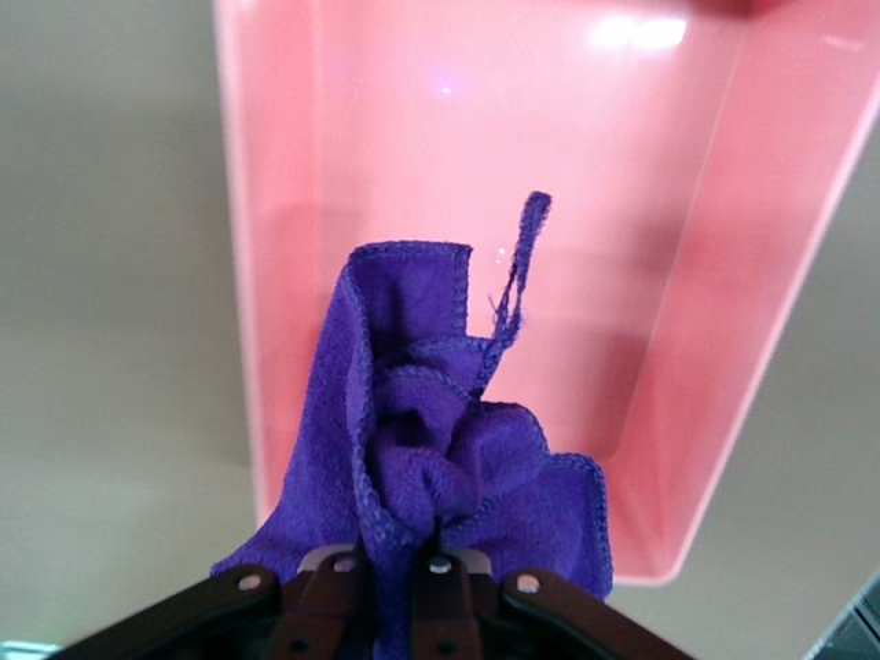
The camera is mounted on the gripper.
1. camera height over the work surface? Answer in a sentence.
The lens's height over the work surface is 0.322 m.
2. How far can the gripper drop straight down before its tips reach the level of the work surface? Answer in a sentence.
The fingertips are 0.202 m off the work surface.
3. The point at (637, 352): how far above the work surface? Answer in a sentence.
Relative to the work surface, the height of the point at (637, 352) is 0.000 m.
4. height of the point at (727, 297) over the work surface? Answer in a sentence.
Measured up from the work surface, the point at (727, 297) is at 0.056 m.
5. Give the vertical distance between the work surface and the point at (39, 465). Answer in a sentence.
The point at (39, 465) is 0.000 m above the work surface.
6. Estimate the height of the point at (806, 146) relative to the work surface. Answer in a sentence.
Relative to the work surface, the height of the point at (806, 146) is 0.073 m.
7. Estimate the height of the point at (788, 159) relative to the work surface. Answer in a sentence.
The point at (788, 159) is 0.065 m above the work surface.
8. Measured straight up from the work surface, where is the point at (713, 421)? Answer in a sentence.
Relative to the work surface, the height of the point at (713, 421) is 0.081 m.
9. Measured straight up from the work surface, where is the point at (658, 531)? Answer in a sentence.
Relative to the work surface, the height of the point at (658, 531) is 0.077 m.
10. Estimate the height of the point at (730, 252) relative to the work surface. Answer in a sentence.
Measured up from the work surface, the point at (730, 252) is at 0.046 m.
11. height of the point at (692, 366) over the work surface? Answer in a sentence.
The point at (692, 366) is 0.048 m above the work surface.
